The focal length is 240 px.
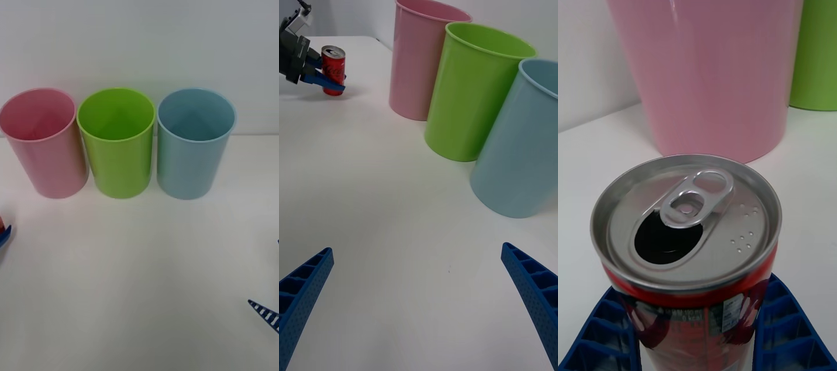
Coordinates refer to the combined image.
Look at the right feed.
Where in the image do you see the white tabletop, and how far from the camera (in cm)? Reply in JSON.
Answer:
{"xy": [588, 153], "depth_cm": 29.5}

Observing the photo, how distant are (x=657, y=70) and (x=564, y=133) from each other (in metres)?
0.221

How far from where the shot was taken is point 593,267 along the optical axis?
0.179m

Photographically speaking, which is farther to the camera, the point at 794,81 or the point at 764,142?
the point at 794,81

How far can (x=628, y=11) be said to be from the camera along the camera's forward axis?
16.1cm

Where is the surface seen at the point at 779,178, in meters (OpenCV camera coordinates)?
(0.072, -0.006, 0.217)

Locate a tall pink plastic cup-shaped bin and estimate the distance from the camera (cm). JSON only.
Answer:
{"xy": [710, 66], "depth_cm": 17.2}

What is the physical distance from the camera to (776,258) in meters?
0.161

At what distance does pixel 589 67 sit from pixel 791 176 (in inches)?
11.30

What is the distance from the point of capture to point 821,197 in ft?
0.632

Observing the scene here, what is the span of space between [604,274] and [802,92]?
0.275m

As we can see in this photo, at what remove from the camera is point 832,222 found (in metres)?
0.174

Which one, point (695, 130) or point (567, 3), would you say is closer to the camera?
point (695, 130)

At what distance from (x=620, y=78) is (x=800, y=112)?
0.807ft

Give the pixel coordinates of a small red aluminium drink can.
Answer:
[691, 252]

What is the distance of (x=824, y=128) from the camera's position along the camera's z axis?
26.0 centimetres

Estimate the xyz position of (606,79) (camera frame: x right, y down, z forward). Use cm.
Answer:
(-12.5, -14.6, 33.8)

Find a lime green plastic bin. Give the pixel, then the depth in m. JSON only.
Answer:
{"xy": [825, 47], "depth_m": 0.240}

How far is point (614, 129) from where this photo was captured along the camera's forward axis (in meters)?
0.330

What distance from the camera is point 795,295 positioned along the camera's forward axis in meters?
0.140
